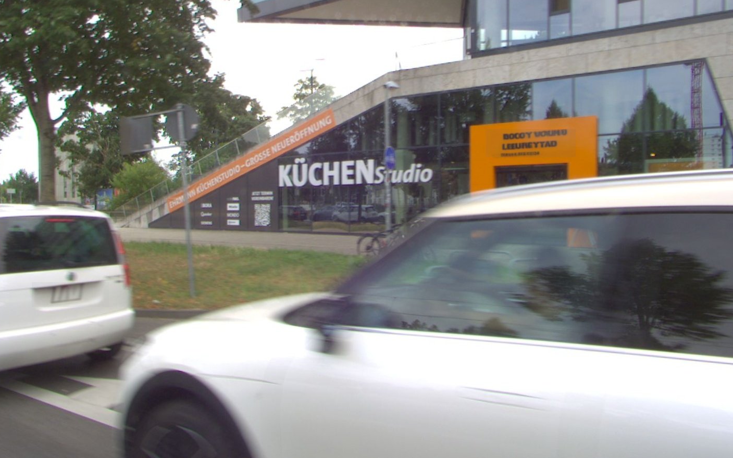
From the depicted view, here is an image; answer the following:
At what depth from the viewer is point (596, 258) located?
1.70 m

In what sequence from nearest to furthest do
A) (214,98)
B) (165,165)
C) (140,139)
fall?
(140,139), (214,98), (165,165)

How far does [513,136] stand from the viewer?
17.6 meters

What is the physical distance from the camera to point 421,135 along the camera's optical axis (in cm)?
2773

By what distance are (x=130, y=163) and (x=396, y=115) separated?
50479 mm

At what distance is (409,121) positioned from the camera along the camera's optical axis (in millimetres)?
31181

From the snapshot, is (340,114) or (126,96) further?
(340,114)

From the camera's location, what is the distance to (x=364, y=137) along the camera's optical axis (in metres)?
34.8

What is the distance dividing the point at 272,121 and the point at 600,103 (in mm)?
59443

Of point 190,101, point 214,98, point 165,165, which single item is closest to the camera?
point 190,101

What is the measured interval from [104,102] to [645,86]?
15.4 meters

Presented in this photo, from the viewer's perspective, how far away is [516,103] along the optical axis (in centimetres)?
3186

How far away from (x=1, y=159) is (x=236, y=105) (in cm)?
4459

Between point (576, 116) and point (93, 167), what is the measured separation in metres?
65.6

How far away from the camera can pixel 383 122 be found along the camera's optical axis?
34.8 m

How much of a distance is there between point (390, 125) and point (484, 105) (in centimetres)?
768

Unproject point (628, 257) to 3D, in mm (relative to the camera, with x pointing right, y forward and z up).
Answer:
(774, 1572, -80)

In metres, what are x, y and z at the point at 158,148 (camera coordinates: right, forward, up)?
(-3.36, 8.01, 1.25)

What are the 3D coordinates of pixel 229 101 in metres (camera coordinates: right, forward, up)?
(-3.40, 12.42, 3.06)

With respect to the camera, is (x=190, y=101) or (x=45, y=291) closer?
(x=45, y=291)

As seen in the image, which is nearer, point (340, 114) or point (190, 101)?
point (190, 101)

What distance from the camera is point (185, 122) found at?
8.05 metres

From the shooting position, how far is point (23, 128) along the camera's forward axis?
16338mm
